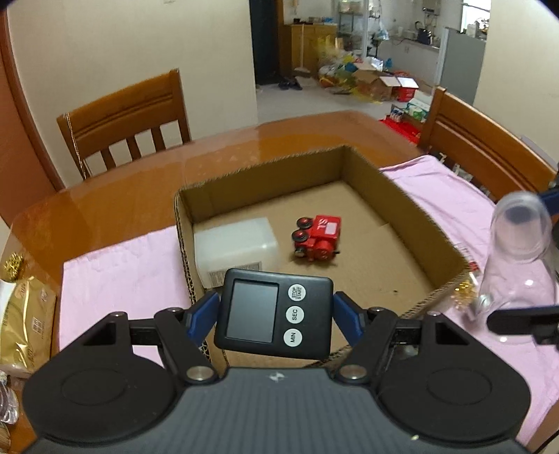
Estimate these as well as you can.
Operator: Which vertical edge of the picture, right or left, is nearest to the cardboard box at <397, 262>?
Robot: right
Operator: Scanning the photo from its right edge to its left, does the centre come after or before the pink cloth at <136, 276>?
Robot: before
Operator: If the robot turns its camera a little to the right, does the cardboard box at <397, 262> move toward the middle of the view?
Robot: yes
